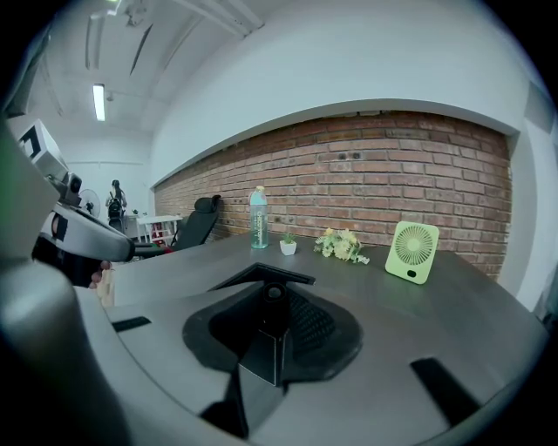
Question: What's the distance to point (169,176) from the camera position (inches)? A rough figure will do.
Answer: 72 in

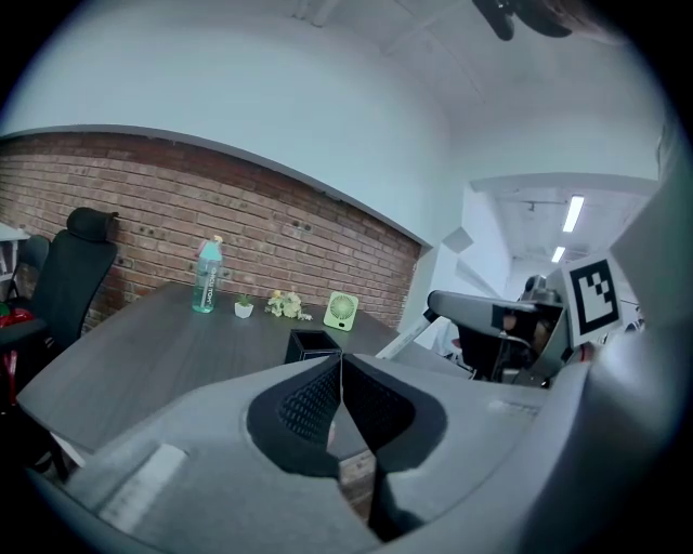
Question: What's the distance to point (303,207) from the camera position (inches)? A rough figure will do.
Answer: 35 in

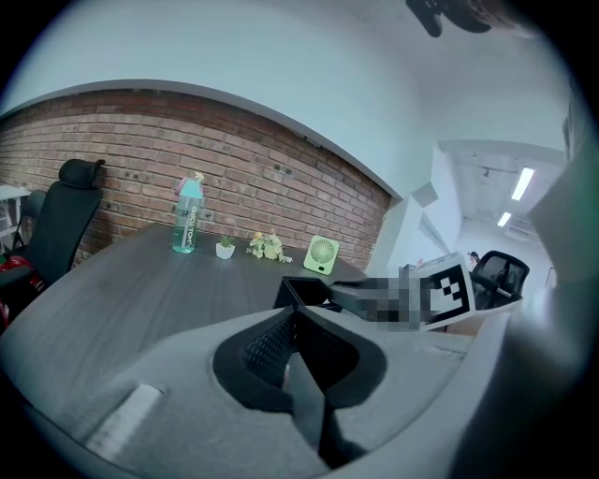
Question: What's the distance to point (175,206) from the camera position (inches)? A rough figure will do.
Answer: 23 in

